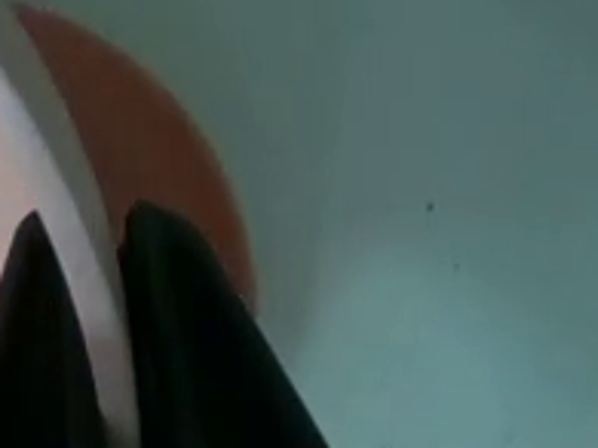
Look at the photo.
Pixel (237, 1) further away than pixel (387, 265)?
yes
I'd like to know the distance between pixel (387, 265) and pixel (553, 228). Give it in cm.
3
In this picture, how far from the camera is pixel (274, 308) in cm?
20
